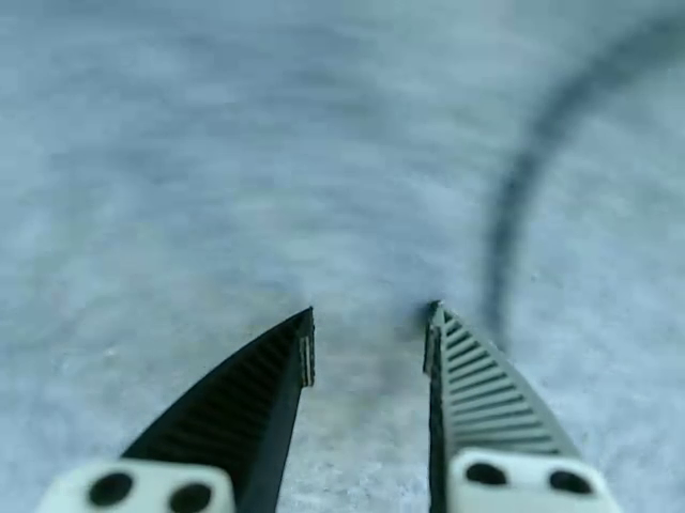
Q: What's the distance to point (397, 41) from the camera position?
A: It's roughly 8.6 cm from the lens.
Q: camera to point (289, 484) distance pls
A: About 16.9 cm.
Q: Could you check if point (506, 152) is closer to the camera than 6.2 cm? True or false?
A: False
